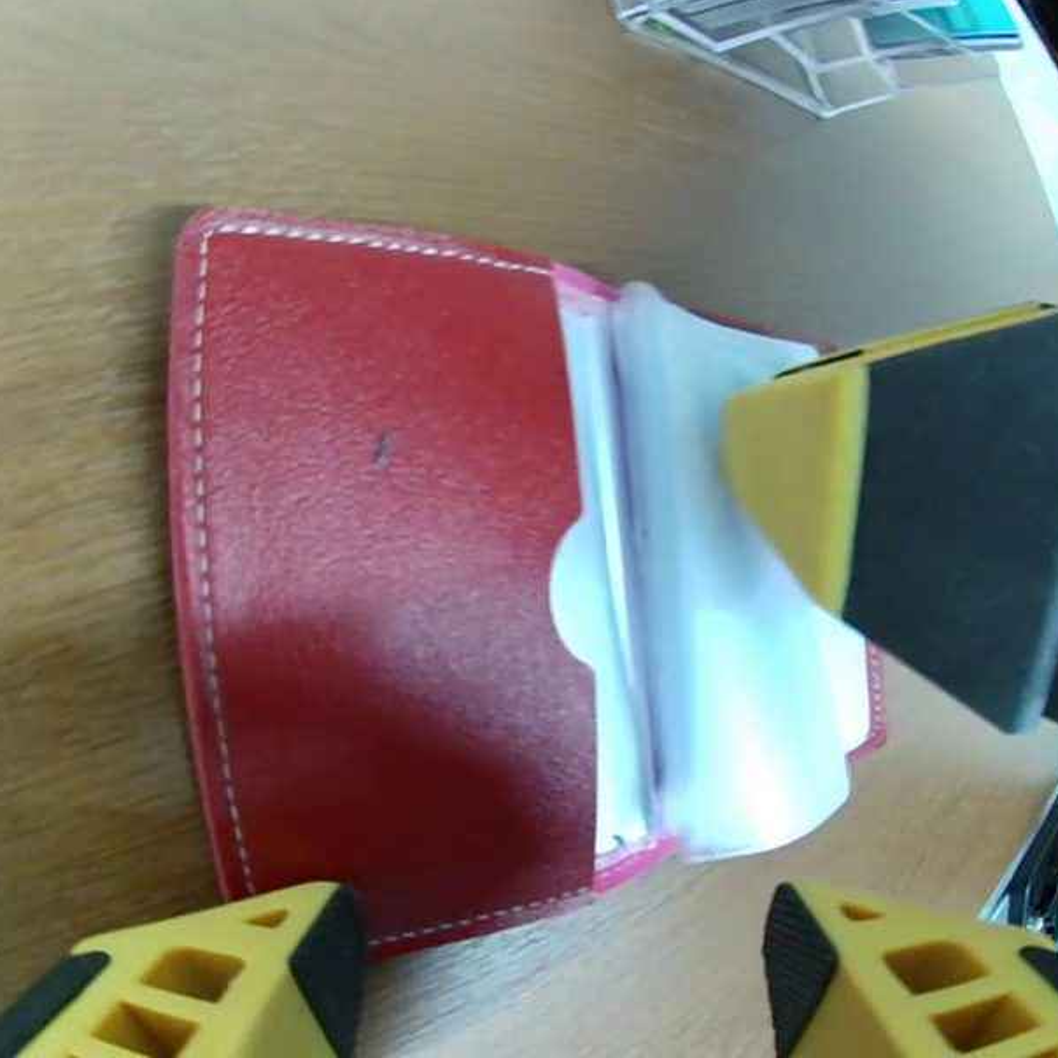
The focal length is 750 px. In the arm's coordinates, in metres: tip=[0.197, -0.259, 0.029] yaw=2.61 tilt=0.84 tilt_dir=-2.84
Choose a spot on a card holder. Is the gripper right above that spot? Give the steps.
Card holder: pixel (379, 589)
Spot straight below the gripper: (519, 874)
Offset right in the picture ≈ -0.021 m
Offset up in the picture ≈ 0.042 m
Picture right, in the arm's axes = (cos(yaw), sin(yaw)) = (cos(2.61), sin(2.61)) = (-0.862, 0.507)
Picture up, in the arm's axes = (-sin(yaw), cos(yaw)) = (-0.507, -0.862)
Move = offset right × picture right + offset up × picture up = -0.021 × (-0.862, 0.507) + 0.042 × (-0.507, -0.862) = (-0.003, -0.047) m
Target = tip + move = (0.197, -0.259) + (-0.003, -0.047) = (0.194, -0.306) m
Length of the move = √((-0.003)² + (-0.047)²) = 0.047 m
Lined up (within 0.02 m)? 0.047 ≥ 0.02, so no
